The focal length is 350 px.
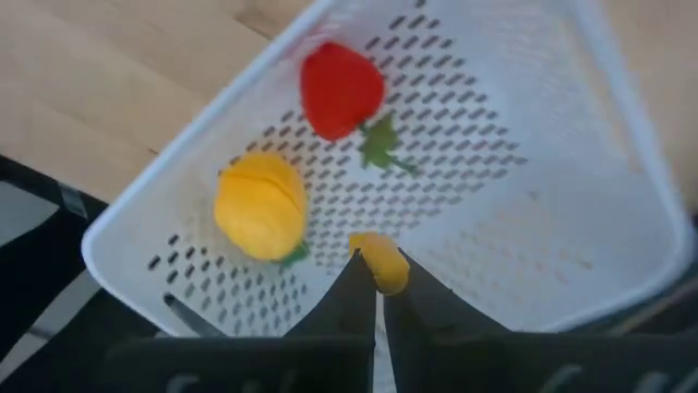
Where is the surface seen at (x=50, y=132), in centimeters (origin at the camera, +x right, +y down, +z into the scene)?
(-17.6, -3.9, 20.8)

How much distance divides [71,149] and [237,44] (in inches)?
5.07

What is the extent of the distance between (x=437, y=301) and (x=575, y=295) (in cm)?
10.0

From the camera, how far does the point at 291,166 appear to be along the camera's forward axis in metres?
0.186

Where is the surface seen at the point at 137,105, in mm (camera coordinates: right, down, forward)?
(-116, -51, 195)

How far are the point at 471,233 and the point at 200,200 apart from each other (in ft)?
0.522

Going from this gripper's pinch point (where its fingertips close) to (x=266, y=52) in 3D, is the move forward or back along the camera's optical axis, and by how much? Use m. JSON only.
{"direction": "back", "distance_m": 0.017}

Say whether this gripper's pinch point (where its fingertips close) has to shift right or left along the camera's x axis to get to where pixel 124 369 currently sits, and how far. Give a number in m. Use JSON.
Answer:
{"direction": "left", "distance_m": 0.032}

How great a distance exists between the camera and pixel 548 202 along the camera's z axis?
0.172 m

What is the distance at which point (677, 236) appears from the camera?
0.375 ft

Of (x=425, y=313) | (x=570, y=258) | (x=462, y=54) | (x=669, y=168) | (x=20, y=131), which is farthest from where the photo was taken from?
(x=20, y=131)

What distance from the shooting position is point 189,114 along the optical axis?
0.638 feet

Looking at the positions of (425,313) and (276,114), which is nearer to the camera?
(425,313)

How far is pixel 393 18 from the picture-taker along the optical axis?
0.161m

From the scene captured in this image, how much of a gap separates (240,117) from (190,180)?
5.1 cm

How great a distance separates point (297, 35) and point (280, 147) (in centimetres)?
11.2

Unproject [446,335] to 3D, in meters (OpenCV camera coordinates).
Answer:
(0.016, 0.022, 0.057)

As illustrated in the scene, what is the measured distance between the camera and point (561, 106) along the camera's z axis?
174 mm

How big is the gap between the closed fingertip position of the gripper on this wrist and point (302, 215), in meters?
0.084

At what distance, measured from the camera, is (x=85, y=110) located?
199 millimetres

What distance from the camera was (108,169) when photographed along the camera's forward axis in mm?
218

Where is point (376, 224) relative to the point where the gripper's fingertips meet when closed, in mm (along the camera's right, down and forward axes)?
(8, -2, 111)

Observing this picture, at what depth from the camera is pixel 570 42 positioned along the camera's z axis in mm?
161

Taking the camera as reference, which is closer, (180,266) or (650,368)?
(650,368)

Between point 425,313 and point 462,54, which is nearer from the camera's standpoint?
point 425,313

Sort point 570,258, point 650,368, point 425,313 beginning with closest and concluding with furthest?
1. point 650,368
2. point 425,313
3. point 570,258

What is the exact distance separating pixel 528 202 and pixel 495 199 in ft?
0.060
